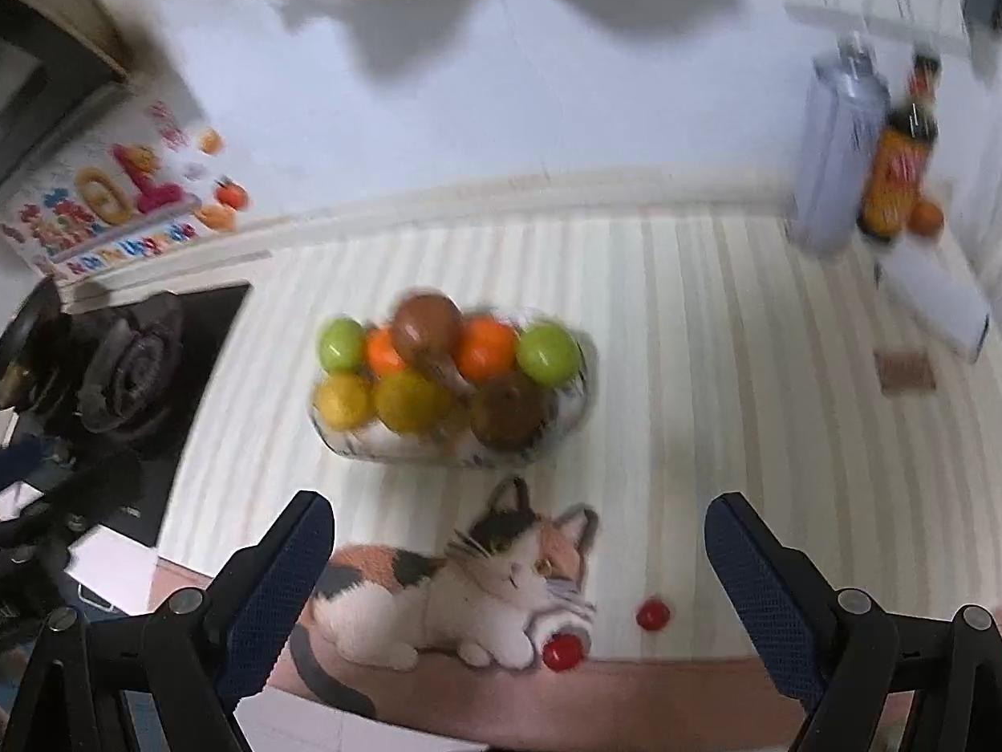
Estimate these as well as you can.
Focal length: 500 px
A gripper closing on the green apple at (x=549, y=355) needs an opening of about 2.1 inches.
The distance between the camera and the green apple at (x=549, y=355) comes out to 16.3 inches.
